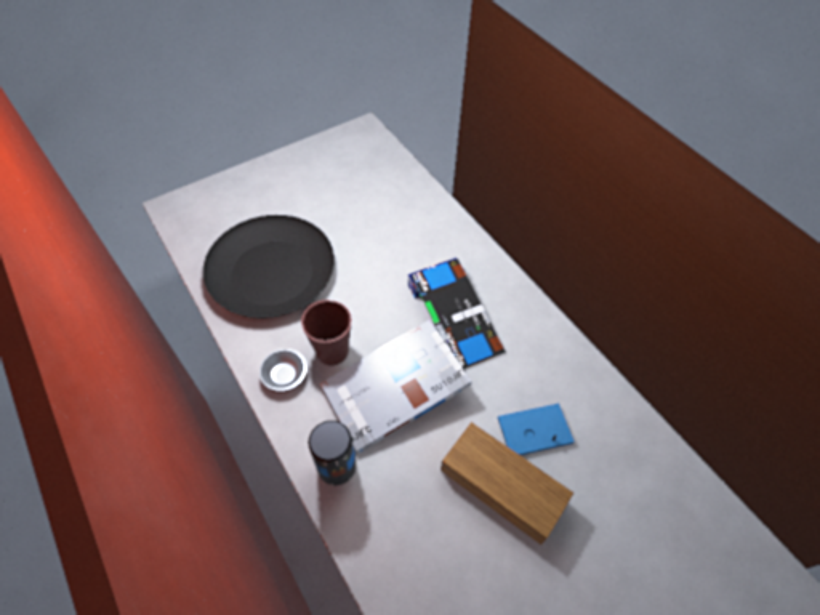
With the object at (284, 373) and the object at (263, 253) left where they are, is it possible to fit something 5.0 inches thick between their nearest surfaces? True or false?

false

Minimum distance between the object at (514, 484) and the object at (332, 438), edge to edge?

5.5 inches

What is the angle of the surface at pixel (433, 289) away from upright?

78°

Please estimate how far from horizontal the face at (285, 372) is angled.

1°

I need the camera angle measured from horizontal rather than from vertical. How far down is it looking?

56°

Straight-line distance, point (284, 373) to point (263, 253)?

11.6 inches

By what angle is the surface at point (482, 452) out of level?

0°

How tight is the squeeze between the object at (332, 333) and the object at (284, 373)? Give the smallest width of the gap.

0.9 inches

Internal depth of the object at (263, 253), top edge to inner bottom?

1.3 inches

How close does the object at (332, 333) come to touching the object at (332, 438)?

5.7 inches

